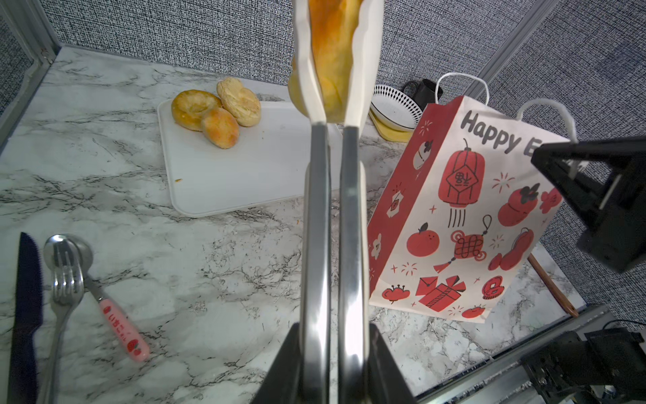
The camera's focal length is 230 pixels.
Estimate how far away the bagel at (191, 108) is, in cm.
43.4
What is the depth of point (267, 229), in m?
0.382
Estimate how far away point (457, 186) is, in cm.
24.6
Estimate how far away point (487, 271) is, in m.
0.282
